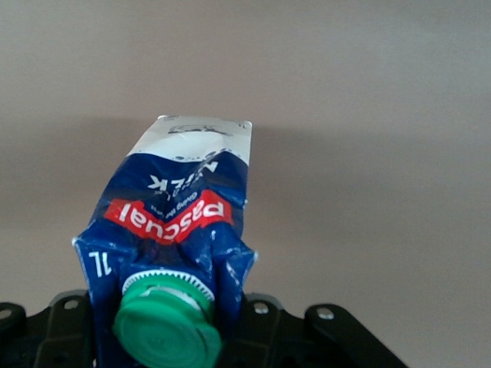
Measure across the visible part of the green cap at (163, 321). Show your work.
Real span ≈ 2.8 cm
Edges: (114, 321), (210, 321)
Apparent span = 210 - 114 = 96 px
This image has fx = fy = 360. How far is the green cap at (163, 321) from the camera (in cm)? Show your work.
Depth = focal length · real span / apparent span = 360 · 2.8 / 96 = 10.5 cm
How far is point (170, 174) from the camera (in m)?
0.15
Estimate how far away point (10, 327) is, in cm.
10.4
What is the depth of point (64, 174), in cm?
42.8
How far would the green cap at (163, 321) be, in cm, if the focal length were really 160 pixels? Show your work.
Depth = focal length · real span / apparent span = 160 · 2.8 / 96 = 4.7 cm
